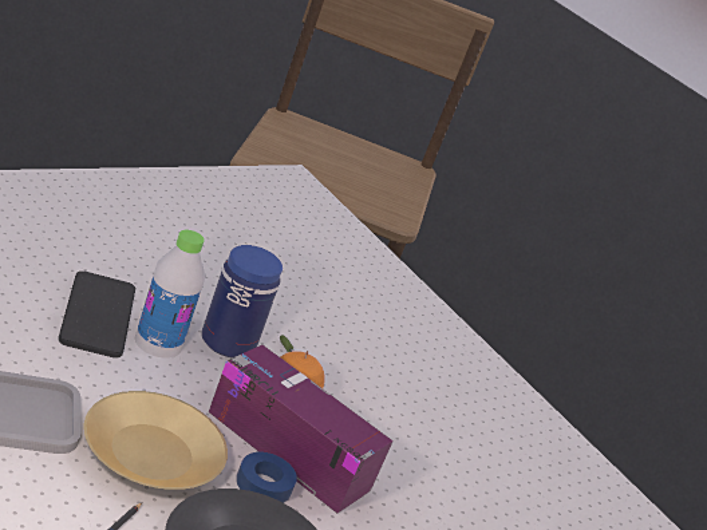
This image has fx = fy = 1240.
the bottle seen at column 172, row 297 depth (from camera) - 4.7 feet.
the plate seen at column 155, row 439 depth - 4.3 feet.
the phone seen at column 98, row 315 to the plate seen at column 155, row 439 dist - 0.7 feet.
